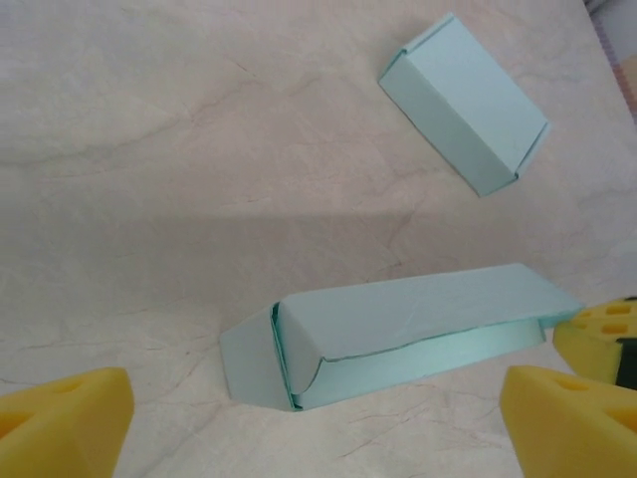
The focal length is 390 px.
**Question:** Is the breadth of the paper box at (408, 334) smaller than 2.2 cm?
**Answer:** no

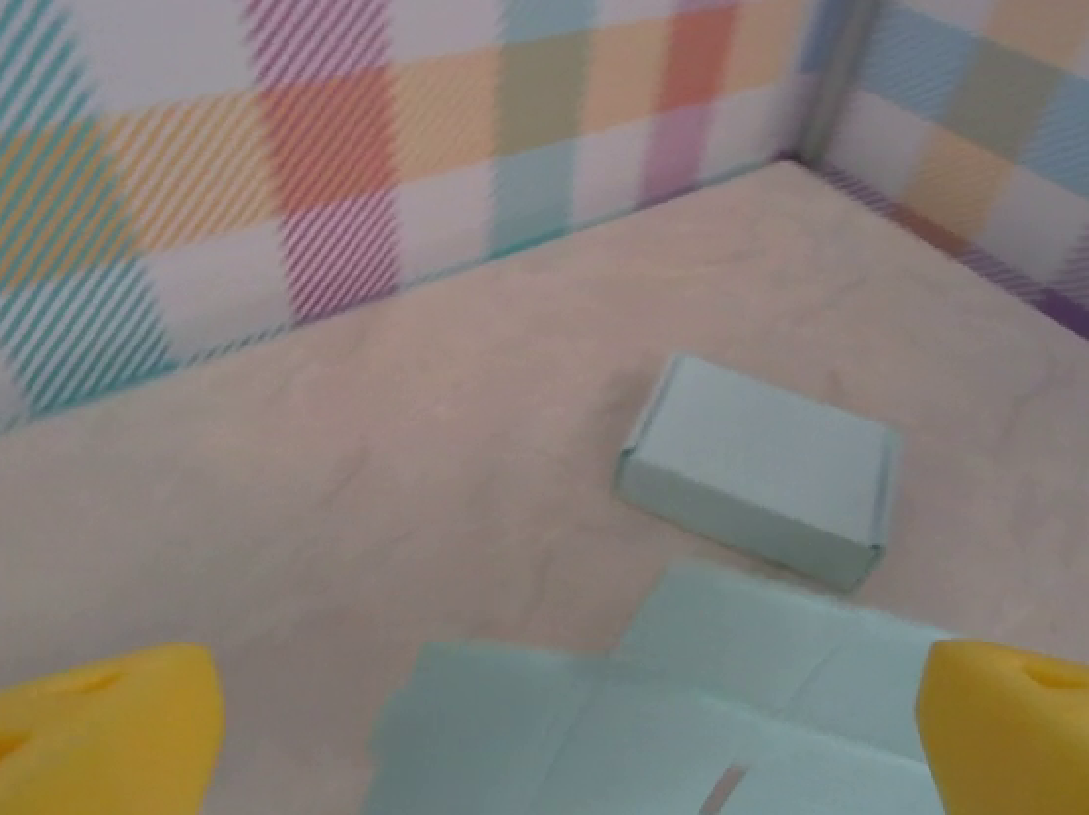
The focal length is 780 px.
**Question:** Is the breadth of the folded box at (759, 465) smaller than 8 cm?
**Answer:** no

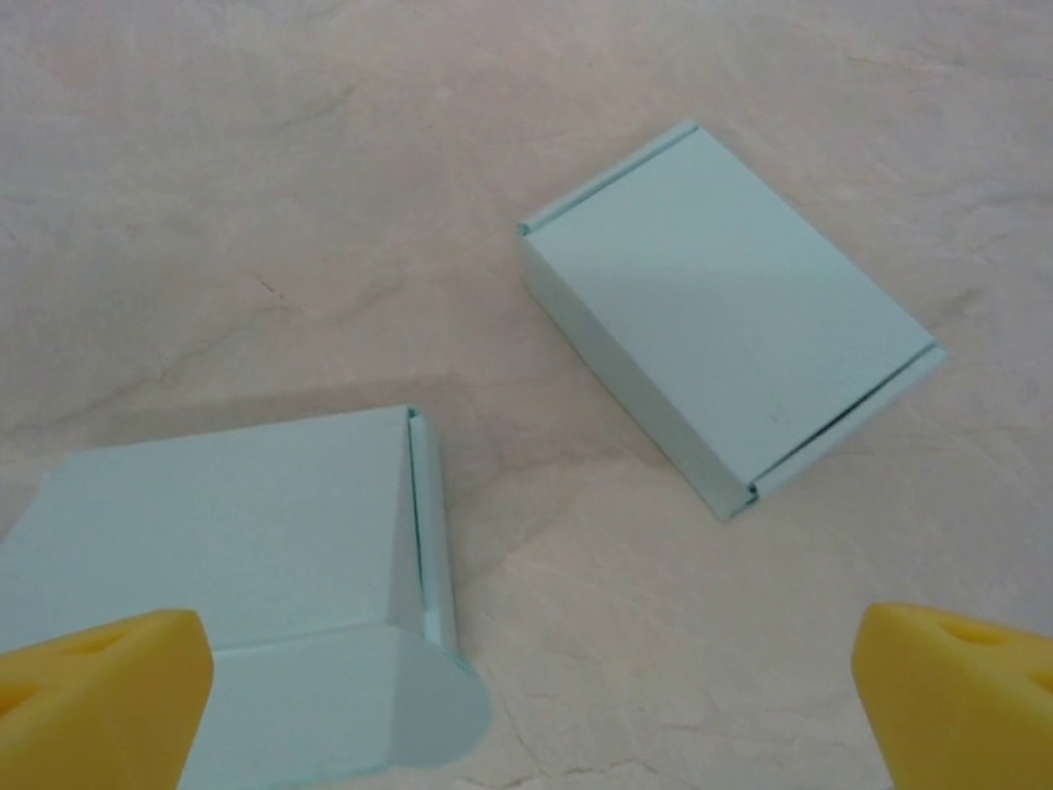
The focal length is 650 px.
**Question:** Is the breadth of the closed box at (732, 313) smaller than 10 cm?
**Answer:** no

